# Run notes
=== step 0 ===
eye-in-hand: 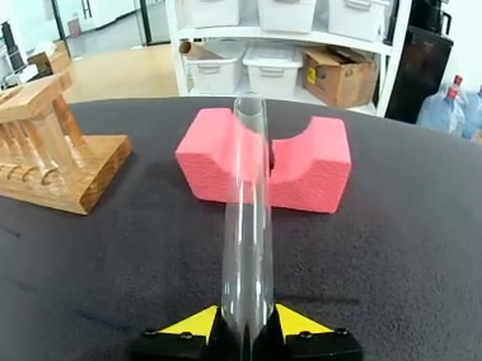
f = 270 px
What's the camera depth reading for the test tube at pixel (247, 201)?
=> 12.2 centimetres
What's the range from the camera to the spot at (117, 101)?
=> 26.8 centimetres
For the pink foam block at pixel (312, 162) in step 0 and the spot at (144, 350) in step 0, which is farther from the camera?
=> The pink foam block at pixel (312, 162) in step 0
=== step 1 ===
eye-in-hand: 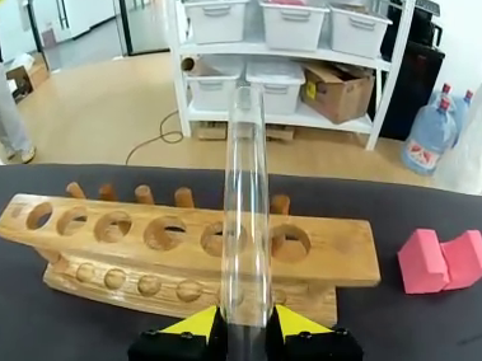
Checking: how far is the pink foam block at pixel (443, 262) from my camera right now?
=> 15.8 centimetres
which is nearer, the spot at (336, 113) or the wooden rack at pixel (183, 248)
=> The wooden rack at pixel (183, 248)
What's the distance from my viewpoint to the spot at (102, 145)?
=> 167.5 centimetres
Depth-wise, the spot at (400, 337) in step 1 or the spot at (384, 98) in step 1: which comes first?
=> The spot at (400, 337) in step 1
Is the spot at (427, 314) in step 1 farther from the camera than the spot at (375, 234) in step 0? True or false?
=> True
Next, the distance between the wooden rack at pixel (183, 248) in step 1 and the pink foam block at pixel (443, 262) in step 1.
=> 19.0 centimetres
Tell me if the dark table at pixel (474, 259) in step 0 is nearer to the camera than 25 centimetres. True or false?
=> True
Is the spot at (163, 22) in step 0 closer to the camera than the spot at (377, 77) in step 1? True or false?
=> False
